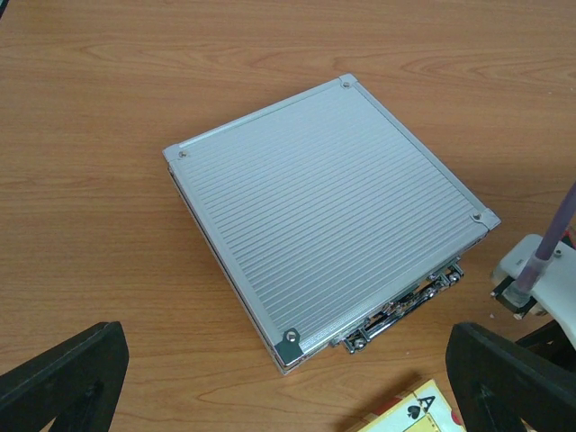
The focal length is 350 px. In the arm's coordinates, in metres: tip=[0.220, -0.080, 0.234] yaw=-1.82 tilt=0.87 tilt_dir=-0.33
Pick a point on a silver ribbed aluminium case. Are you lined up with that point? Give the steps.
Silver ribbed aluminium case: pixel (325, 211)
Going straight down, the gripper lands at: (259, 369)
Error right in the picture: about 0.044 m
Error up in the picture: about 0.112 m
Picture right, in the arm's axes = (cos(yaw), sin(yaw)) = (cos(-1.82), sin(-1.82)) = (-0.247, -0.969)
Picture up, in the arm's axes = (-sin(yaw), cos(yaw)) = (0.969, -0.247)
Move = error right * picture right + error up * picture up = 0.044 * (-0.247, -0.969) + 0.112 * (0.969, -0.247) = (0.098, -0.070) m
Target = tip + move = (0.220, -0.080) + (0.098, -0.070) = (0.318, -0.150) m
Length of the move = sqrt(0.098^2 + (-0.070)^2) = 0.120 m
Lined up (within 0.02 m)? 0.120 >= 0.02, so no
